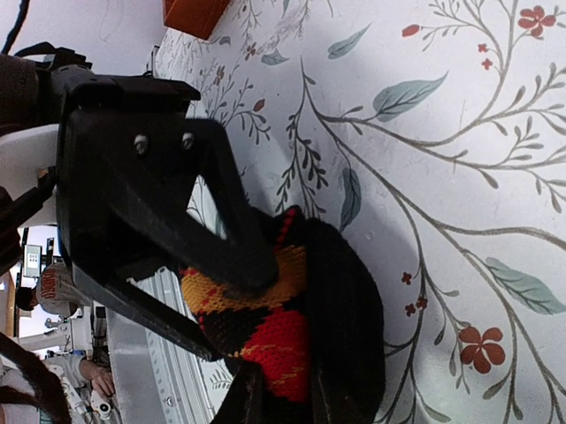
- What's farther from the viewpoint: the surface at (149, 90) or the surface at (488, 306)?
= surface at (149, 90)
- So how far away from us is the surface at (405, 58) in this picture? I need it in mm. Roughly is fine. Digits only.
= 100
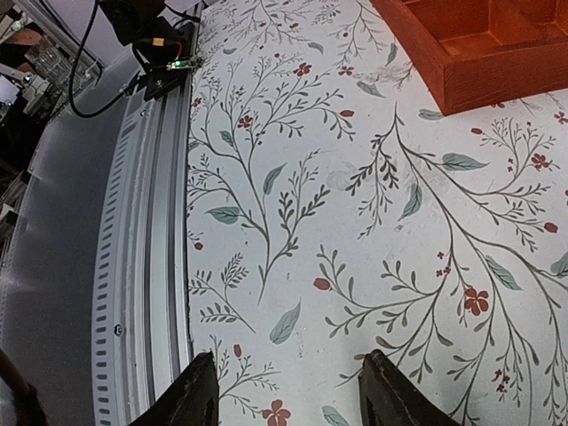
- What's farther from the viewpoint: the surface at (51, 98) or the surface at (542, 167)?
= surface at (51, 98)
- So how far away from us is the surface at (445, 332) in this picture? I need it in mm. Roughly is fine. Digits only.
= 138
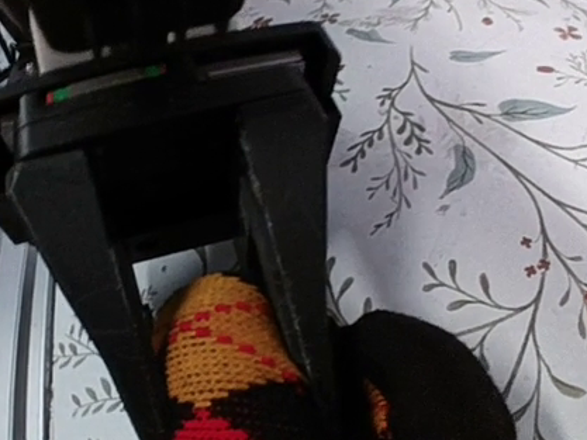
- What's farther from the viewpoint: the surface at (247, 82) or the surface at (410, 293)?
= surface at (410, 293)
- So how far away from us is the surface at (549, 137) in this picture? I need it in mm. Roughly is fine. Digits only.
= 163
